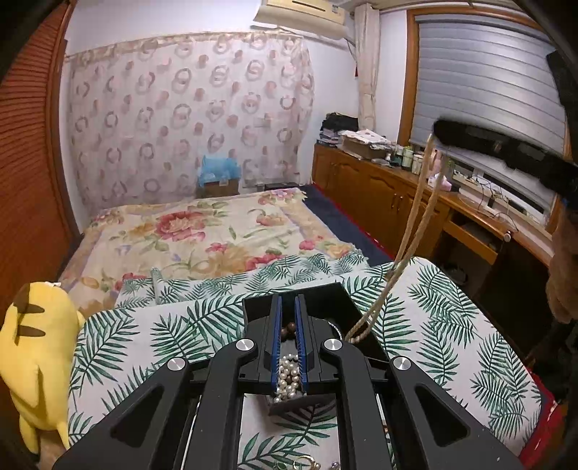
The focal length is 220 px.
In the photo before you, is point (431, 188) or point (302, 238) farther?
point (431, 188)

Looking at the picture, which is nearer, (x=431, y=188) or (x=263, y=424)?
(x=263, y=424)

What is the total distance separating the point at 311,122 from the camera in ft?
6.543

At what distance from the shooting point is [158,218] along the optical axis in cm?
104.4

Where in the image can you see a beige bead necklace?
[415, 231]

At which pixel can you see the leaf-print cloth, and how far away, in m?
(451, 325), 0.285 m

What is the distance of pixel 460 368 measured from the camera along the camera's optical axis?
217 millimetres

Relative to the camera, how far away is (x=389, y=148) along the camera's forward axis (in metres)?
1.556

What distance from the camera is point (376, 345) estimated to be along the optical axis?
209mm

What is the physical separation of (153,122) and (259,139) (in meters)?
0.983

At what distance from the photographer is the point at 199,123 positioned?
158.8 centimetres

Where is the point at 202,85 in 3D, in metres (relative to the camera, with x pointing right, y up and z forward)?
(-0.727, 1.344, 1.404)

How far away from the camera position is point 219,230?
40.08 inches

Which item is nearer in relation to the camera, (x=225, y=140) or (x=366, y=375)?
(x=366, y=375)

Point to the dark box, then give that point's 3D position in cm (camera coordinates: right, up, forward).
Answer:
[318, 293], at (3.7, -5.9, 27.5)

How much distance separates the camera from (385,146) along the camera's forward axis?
5.050ft

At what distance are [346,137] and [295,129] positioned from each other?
533 mm

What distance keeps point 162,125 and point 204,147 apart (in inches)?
17.36

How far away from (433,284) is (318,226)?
0.776 metres

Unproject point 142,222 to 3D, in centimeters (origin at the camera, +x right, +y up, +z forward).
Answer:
(-78.0, 12.8, 99.4)
